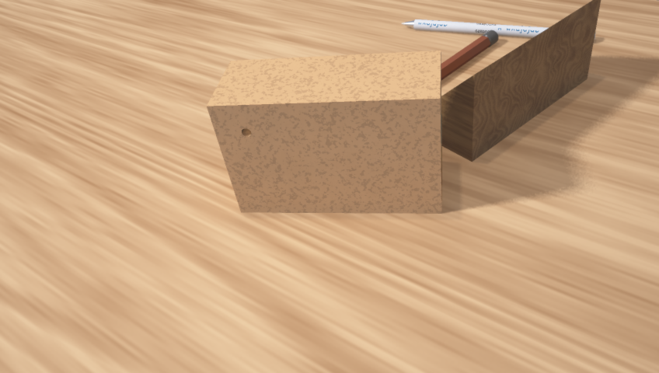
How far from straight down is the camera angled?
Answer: 49 degrees
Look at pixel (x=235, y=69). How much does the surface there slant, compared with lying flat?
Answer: 0 degrees
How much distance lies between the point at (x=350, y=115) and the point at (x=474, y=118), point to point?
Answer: 8.4 cm
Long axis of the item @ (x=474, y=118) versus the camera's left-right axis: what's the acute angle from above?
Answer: 39 degrees
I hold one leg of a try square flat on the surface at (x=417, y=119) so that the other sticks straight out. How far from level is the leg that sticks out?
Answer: 0 degrees
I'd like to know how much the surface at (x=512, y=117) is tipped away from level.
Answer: 90 degrees
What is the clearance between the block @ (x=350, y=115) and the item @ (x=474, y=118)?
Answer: 1.1 cm
